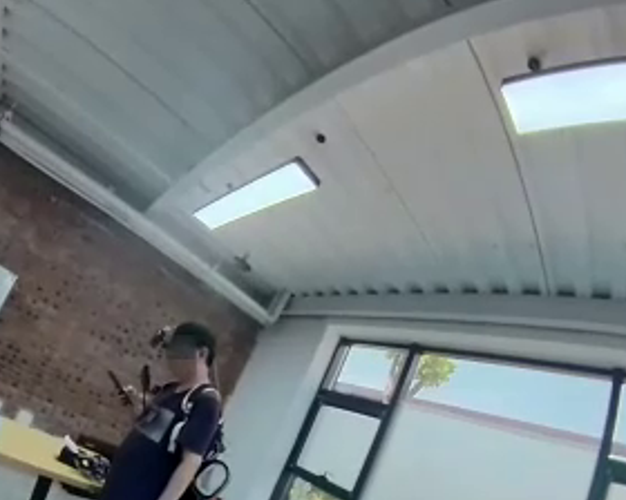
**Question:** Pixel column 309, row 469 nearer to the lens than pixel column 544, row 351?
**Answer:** no

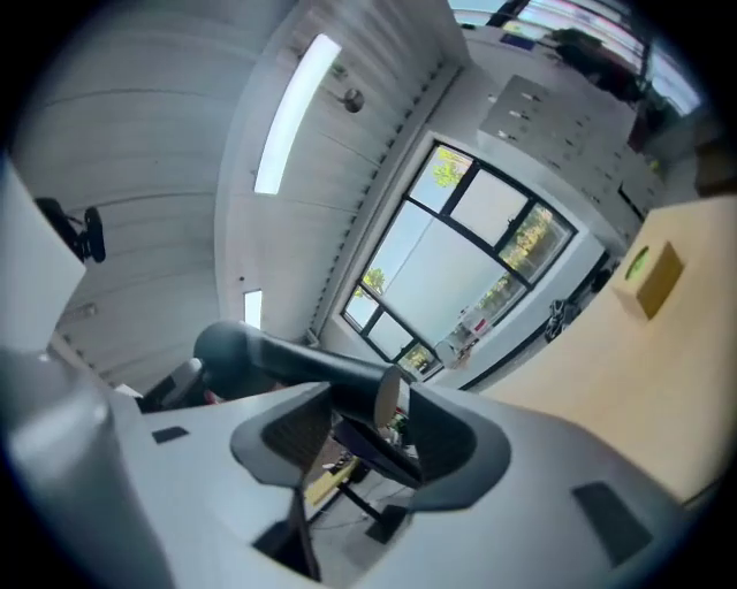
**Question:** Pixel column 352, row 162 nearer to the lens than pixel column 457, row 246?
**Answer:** yes

